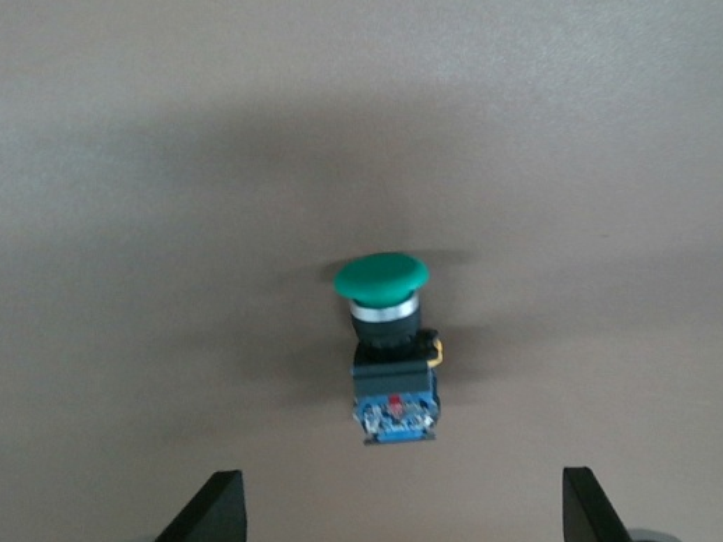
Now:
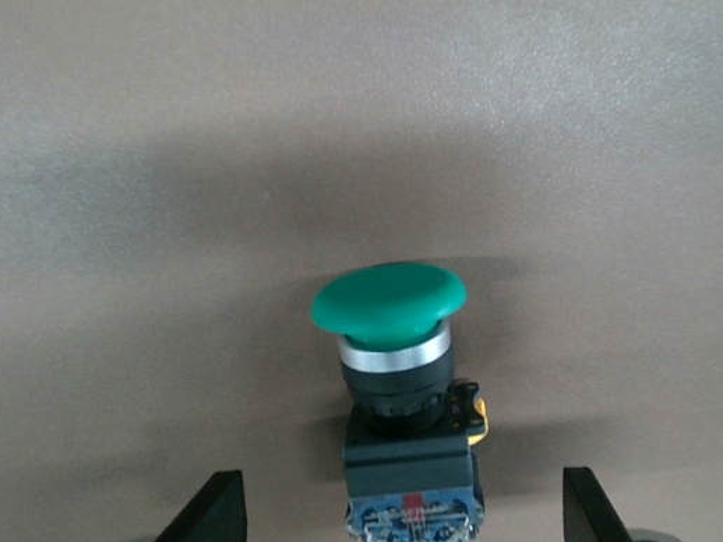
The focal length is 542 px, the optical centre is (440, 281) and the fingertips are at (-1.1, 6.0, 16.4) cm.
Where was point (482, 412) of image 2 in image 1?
[438, 347]
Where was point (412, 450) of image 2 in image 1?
[394, 368]
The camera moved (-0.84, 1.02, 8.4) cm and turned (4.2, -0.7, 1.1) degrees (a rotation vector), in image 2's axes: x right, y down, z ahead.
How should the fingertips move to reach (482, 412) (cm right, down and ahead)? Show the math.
Same point in image 1: (438, 347)
Lens distortion: small
With the camera's turn undone = (438, 347) rotated by (-4.2, 0.7, -1.1) degrees = (446, 388)
Disparity in x = 446 - 482 = -36 px
Pixels from centre = 446 - 440 = 6 px
Depth = (focal length · move right - pixels from centre · move ahead) / disparity = (542 · (-0.84) - 6 · 8.4) / (-36) = (-455.28 - 50.4) / (-36) = -505.68 / (-36) = 14.0 cm
Right of the camera = (x - centre x) · depth / focal length = (482 - 440) · 14.0 / 542 = 1.1 cm
Down from the camera = (y - centre y) · depth / focal length = (412 - 281) · 14.0 / 542 = 3.4 cm
From the fingertips = (right, down, depth) - fingertips = (1.1, 3.4, 14.0) - (-1.1, 6.0, 16.4) = (2.2, -2.6, -2.4) cm
Between the fingers? no
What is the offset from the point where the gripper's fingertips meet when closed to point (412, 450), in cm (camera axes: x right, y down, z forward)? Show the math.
Same point in image 1: (394, 368)
Lens distortion: small
With the camera's turn undone = (394, 368) rotated by (-4.2, 0.7, -1.1) degrees = (402, 410)
Disparity in y = 410 - 450 = -40 px
Pixels from centre = 410 - 281 = 129 px
Depth = (focal length · move down - pixels from centre · move ahead) / disparity = (542 · 1.02 - 129 · 8.4) / (-40) = (552.84 - 1083.6) / (-40) = -530.76 / (-40) = 13.3 cm
Right of the camera = (x - centre x) · depth / focal length = (412 - 440) · 13.3 / 542 = -0.7 cm
Down from the camera = (y - centre y) · depth / focal length = (450 - 281) · 13.3 / 542 = 4.1 cm
From the fingertips = (right, down, depth) - fingertips = (-0.7, 4.1, 13.3) - (-1.1, 6.0, 16.4) = (0.4, -1.9, -3.1) cm
Between the fingers? no
